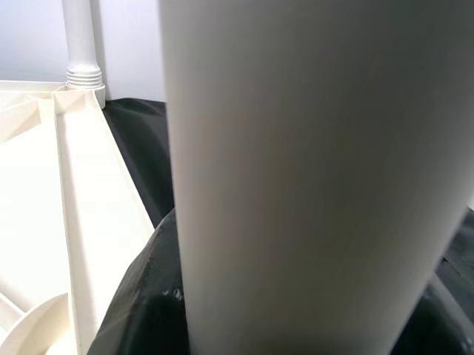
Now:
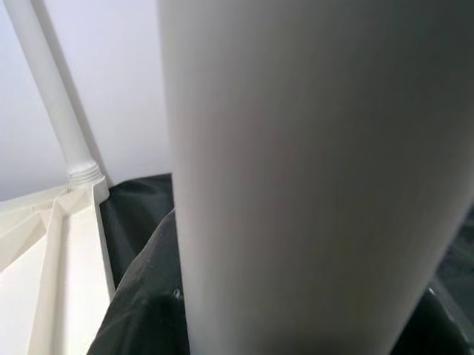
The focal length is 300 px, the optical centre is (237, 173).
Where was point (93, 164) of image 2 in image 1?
[97, 69]
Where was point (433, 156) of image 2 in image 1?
out of view
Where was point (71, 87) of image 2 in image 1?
out of view
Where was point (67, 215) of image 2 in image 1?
[62, 112]
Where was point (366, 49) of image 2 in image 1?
out of view
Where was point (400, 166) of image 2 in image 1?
out of view
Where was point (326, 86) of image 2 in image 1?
out of view
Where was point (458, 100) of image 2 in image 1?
out of view
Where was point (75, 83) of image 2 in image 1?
out of view
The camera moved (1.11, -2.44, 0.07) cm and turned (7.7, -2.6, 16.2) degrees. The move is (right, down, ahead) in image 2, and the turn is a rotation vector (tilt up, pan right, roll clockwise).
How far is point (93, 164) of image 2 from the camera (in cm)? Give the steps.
In image 1: (97, 69)
Lens distortion: small
Without the rotation = (97, 69) rotated by (-7.7, 2.6, -16.2) degrees = (100, 152)
Parallax in y = 152 - 164 = -12 px
Pixels from centre = 152 - 173 = -21 px
Depth = (focal length * move down - pixels from centre * move ahead) / parallax = (300 * (-2.44) - (-21) * 0.07) / (-12) = (-732 - (-1.47)) / (-12) = -730.53 / (-12) = 60.9 cm
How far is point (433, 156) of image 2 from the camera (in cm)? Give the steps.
In image 1: out of view, so can't triangulate
Depth by eye ≈ 4.6 cm
